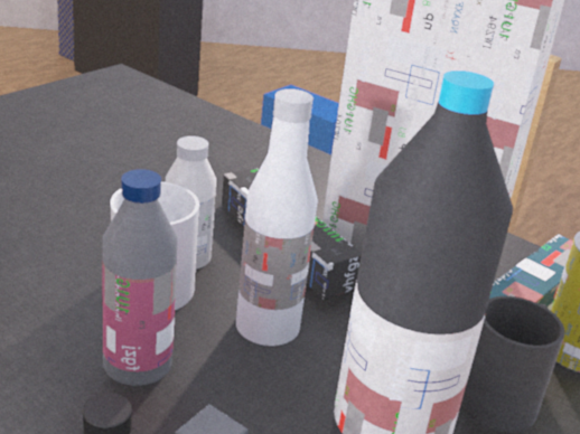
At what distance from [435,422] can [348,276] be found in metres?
0.260

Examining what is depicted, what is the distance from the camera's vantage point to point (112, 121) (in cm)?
109.8

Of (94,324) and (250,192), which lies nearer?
(250,192)

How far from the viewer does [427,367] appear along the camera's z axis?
0.521m

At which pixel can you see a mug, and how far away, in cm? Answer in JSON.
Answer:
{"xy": [511, 365], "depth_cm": 62.8}

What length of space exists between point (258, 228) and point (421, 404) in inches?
8.14

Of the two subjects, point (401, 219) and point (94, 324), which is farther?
point (94, 324)

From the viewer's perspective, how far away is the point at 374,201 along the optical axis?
1.645 feet

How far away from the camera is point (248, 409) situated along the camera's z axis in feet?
2.128

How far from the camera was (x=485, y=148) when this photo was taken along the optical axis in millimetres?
472

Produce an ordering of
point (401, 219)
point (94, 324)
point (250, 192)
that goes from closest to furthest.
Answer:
point (401, 219)
point (250, 192)
point (94, 324)

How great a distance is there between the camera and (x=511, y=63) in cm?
69.6

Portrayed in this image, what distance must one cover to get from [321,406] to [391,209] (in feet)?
0.799

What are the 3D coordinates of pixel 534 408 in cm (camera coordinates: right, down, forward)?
(19.8, 15.5, 65.7)

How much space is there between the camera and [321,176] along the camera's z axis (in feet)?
3.347

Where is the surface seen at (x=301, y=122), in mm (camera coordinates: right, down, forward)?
(9, -76, 627)

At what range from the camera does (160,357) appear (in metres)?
0.655

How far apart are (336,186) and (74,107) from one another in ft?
1.562

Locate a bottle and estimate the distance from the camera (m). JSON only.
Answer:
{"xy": [139, 284], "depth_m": 0.606}
